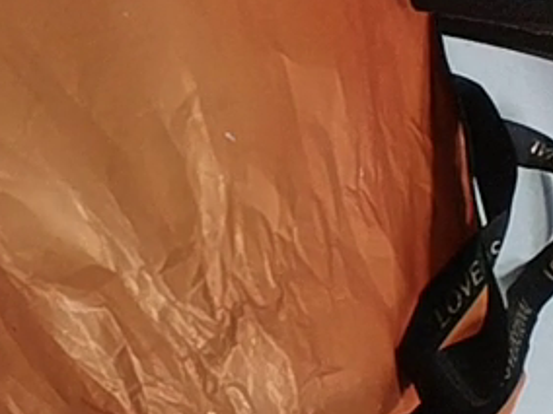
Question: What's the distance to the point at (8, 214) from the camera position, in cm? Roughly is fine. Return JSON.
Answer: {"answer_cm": 14}

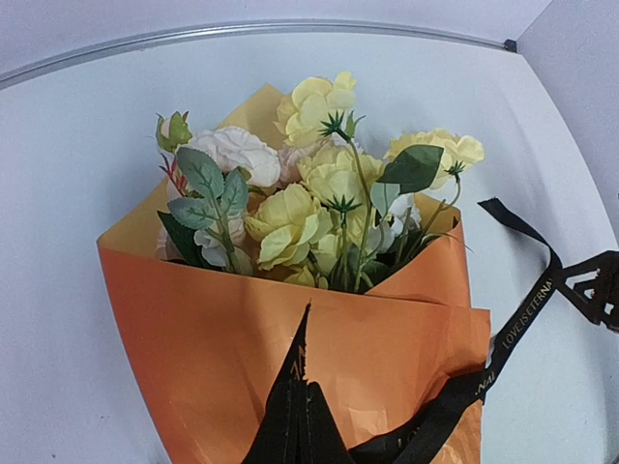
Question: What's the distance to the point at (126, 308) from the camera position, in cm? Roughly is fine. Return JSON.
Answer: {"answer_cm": 17}

